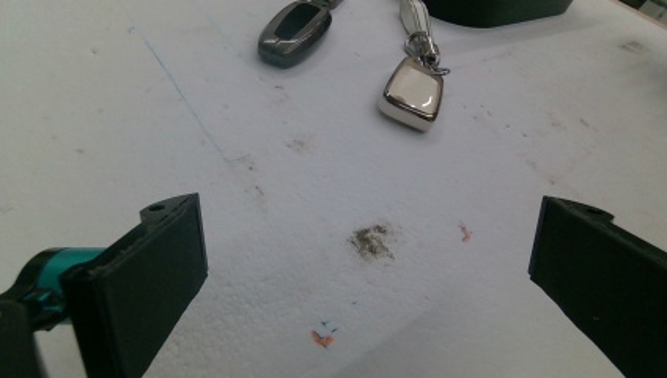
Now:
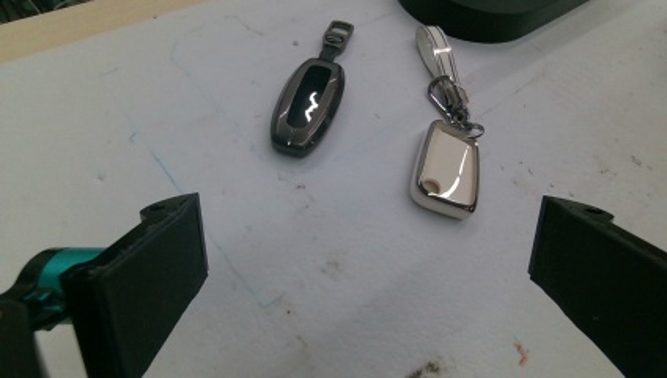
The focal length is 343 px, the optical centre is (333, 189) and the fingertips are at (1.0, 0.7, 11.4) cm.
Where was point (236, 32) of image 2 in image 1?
out of view
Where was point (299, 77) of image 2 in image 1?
[290, 8]
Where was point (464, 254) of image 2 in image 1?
[422, 157]
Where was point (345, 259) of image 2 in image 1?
[311, 141]
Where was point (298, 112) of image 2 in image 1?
[285, 30]
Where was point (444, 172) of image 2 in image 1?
[410, 94]
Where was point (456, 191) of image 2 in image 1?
[419, 105]
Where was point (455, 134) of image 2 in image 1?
[424, 71]
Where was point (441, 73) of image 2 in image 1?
[418, 29]
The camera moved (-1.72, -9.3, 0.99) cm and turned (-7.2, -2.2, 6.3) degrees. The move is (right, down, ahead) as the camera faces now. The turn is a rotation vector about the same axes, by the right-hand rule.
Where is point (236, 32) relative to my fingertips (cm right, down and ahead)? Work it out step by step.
Same point in image 1: out of view, so can't triangulate
Estimated depth ≈ 29.0 cm
Right of the camera ≈ -8.3 cm
Down from the camera ≈ -13.4 cm
From the fingertips = (right, down, depth) - fingertips = (-8.3, -13.4, 29.0) - (1.0, 0.7, 11.4) = (-9.3, -14.1, 17.6) cm
Is that point where the fingertips would close? no
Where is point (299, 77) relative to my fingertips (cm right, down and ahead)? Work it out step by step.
Same point in image 1: (290, 8)
Lens distortion: small
Corrected for the turn = (290, 8) rotated by (7.2, 2.2, -6.3) degrees = (277, -44)
Disparity in y = -44 - 77 = -121 px
Pixels from centre = -44 - 189 = -233 px
Depth = (focal length · move down - pixels from centre · move ahead) / disparity = (343 · (-9.3) - (-233) · 0.99) / (-121) = (-3189.9 - (-230.67)) / (-121) = -2959.23 / (-121) = 24.5 cm
Right of the camera = (x - centre x) · depth / focal length = (299 - 333) · 24.5 / 343 = -2.4 cm
Down from the camera = (y - centre y) · depth / focal length = (77 - 189) · 24.5 / 343 = -8.0 cm
From the fingertips = (right, down, depth) - fingertips = (-2.4, -8.0, 24.5) - (1.0, 0.7, 11.4) = (-3.4, -8.7, 13.1) cm
Is that point where the fingertips would close? no
